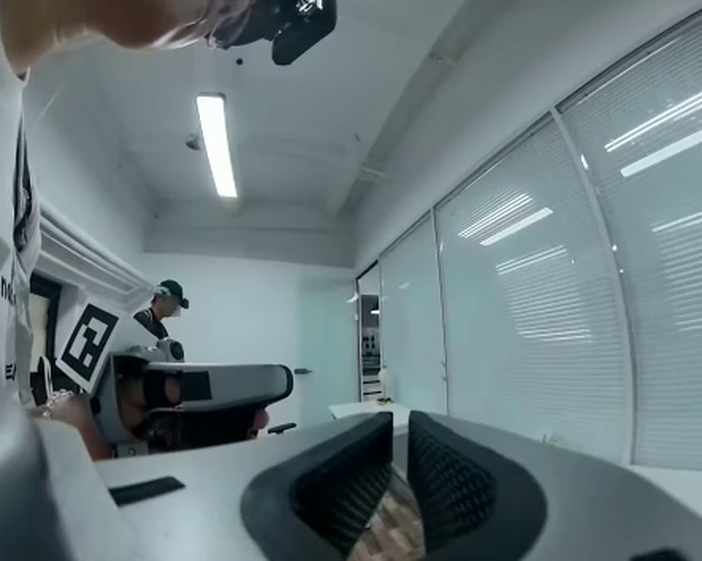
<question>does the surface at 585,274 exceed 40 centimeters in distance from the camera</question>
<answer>yes</answer>
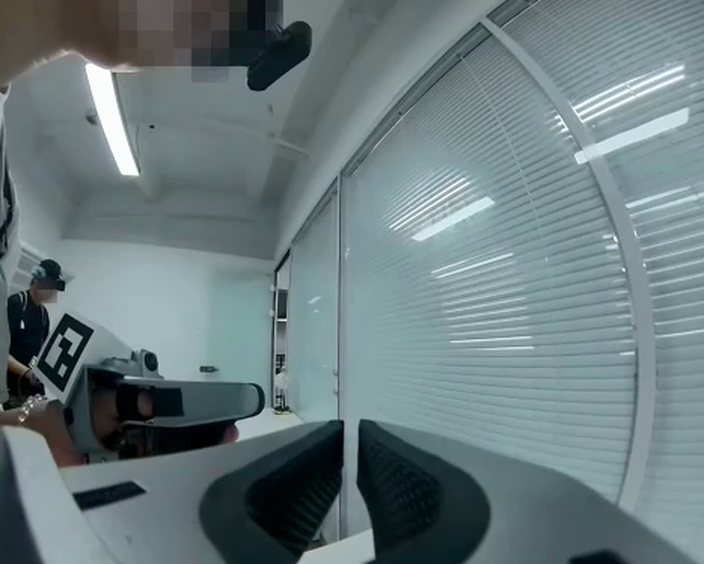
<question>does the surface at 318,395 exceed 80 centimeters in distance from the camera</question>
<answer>yes</answer>
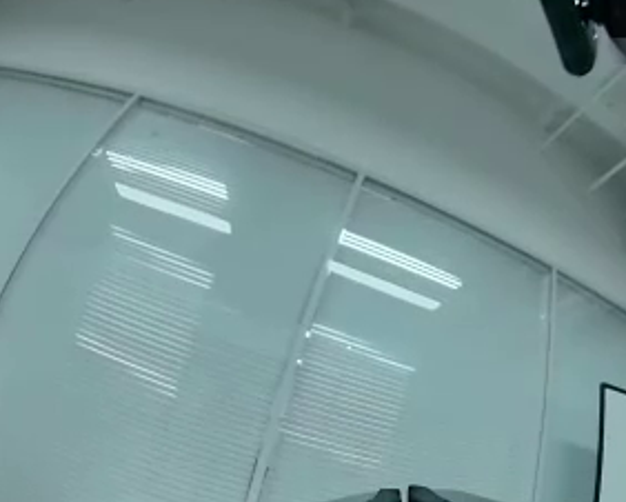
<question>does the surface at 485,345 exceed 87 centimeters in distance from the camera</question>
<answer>yes</answer>
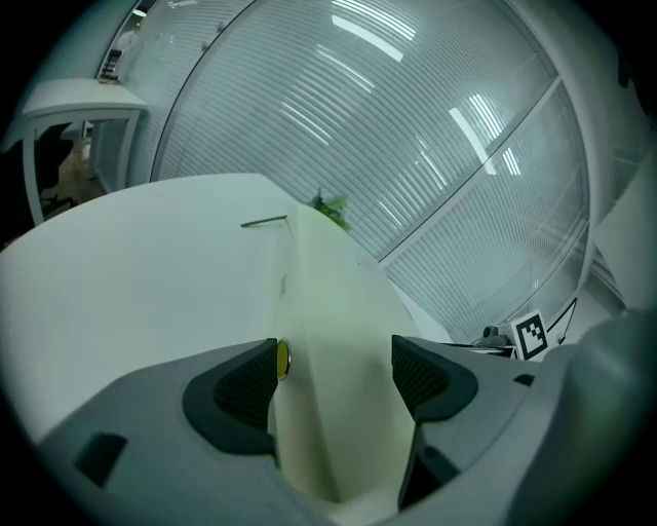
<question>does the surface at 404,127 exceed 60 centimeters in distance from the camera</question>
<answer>no</answer>
